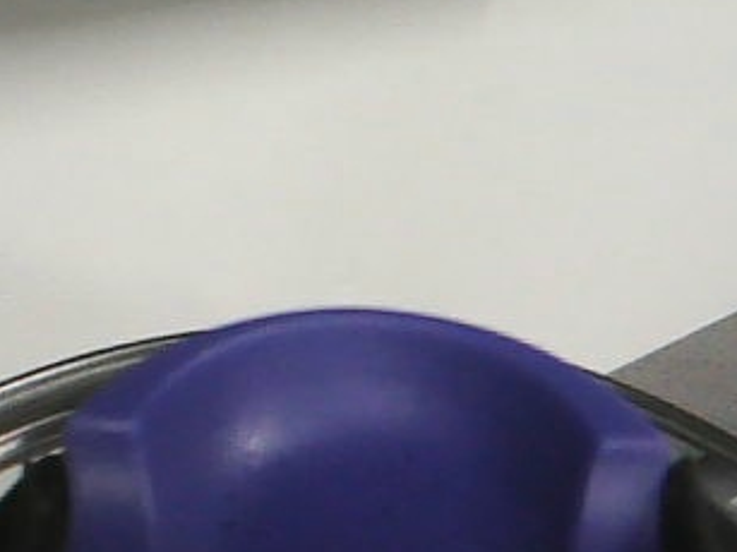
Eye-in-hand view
<question>what is distance between the surface at (493, 37) and the white wall located at (318, 114)
Report lengths in cm.</question>
<answer>about 10 centimeters</answer>
<question>Tell me the distance from the viewpoint to the surface at (255, 255). Report lengths in cm.</question>
<answer>about 49 centimeters</answer>
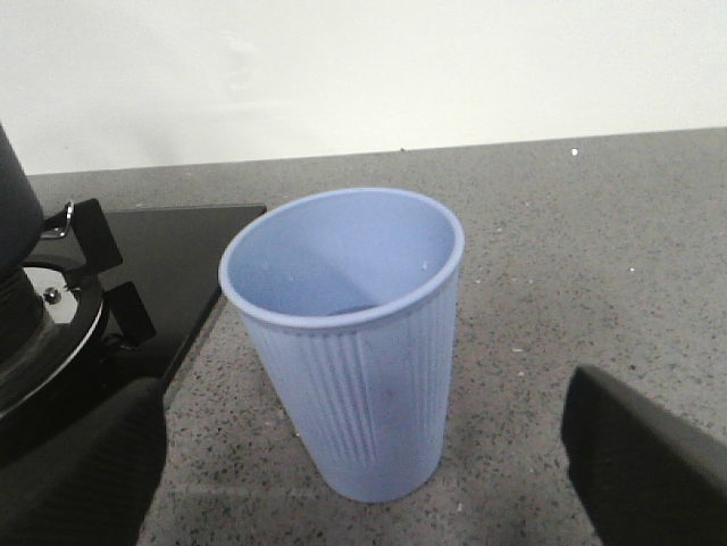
<question>what is distance between the surface at (496, 306) and the cup located at (347, 342)
Report lengths in cm.</question>
<answer>about 18 centimeters</answer>
<question>Tell me the distance from the viewpoint to the cup located at (347, 342). Report lengths in cm.</question>
<answer>about 16 centimeters</answer>
